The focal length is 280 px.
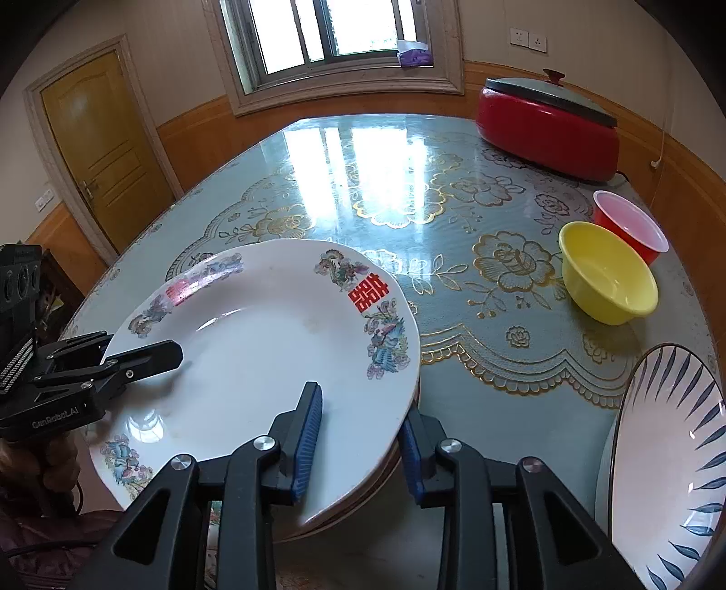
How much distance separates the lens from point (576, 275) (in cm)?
16.9

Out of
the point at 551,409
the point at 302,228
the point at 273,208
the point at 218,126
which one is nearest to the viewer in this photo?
the point at 551,409

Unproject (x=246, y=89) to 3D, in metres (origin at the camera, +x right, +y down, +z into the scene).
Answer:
(-0.709, -1.453, 1.235)

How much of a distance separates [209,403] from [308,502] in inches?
3.79

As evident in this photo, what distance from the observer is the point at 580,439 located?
13.3cm

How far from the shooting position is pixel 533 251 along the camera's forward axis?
245mm

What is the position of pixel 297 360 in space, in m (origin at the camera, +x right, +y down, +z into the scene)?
(-0.034, 0.025, 0.157)

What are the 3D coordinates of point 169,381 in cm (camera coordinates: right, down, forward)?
(-12.8, 4.4, 15.6)

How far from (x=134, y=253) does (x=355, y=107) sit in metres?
1.314

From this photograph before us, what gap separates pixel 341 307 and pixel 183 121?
8.093 feet

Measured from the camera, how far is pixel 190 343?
0.175 metres

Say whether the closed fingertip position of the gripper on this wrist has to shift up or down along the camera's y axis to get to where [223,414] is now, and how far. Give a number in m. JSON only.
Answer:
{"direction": "down", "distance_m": 0.020}

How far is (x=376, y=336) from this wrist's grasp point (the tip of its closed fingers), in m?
0.029

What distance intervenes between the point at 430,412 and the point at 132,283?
432 mm

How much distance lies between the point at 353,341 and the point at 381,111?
145.5cm

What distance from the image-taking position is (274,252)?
0.629 feet

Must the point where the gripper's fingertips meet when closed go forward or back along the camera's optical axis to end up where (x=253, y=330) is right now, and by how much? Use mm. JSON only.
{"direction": "forward", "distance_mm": 47}

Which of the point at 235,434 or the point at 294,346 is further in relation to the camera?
the point at 294,346

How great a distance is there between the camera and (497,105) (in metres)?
0.352

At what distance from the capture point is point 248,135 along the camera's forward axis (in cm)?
149.1

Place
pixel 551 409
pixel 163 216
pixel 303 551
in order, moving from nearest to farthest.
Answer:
pixel 303 551, pixel 551 409, pixel 163 216

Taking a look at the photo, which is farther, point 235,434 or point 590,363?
point 590,363

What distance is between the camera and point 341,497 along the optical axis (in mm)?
82

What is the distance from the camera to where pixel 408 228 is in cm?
28.6

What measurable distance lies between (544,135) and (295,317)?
49.1 cm

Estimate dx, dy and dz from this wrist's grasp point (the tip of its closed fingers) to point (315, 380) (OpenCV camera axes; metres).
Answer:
(-0.023, -0.003, 0.015)

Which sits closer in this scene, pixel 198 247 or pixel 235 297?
pixel 235 297
